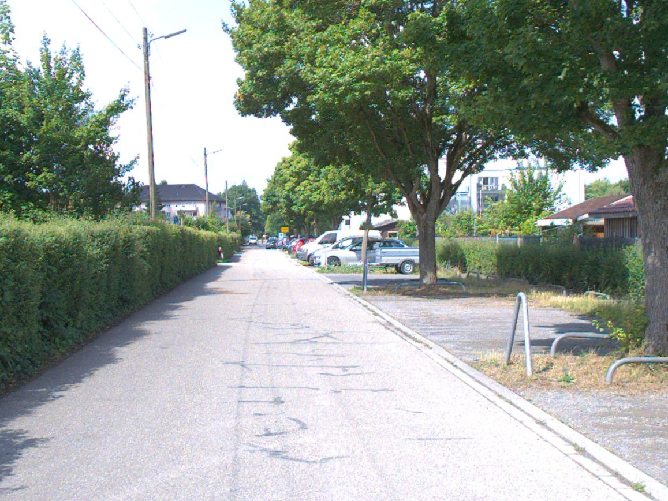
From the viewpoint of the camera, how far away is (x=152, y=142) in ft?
93.5

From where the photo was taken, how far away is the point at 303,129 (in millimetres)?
29952

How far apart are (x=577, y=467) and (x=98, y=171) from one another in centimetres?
1704

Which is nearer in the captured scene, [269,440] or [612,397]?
[269,440]

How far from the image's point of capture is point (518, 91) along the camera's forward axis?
11442mm

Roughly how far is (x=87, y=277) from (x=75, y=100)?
33.0 ft

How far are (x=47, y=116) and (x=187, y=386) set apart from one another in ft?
40.5

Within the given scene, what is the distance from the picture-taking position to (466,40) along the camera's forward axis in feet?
44.5

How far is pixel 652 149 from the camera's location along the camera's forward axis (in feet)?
35.7

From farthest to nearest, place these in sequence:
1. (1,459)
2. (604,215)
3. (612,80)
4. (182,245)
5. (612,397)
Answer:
1. (604,215)
2. (182,245)
3. (612,80)
4. (612,397)
5. (1,459)

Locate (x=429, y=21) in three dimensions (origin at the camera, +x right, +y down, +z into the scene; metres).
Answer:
(1.37, -3.13, 13.44)

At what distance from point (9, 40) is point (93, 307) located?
9.39m

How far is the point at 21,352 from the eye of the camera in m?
9.83

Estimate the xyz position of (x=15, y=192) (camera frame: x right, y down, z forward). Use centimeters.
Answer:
(-752, -130, 2158)

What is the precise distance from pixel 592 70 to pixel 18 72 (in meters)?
15.9

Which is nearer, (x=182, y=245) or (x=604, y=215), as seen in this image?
(x=182, y=245)

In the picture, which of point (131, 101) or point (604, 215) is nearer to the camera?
point (131, 101)

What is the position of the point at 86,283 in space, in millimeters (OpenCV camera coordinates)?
(-3646, 463, 13575)

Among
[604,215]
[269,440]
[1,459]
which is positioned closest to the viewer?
[1,459]

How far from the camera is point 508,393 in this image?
9307 mm

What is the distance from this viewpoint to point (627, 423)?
8.07 meters

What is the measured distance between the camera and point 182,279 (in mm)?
29379

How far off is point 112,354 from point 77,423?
4388mm
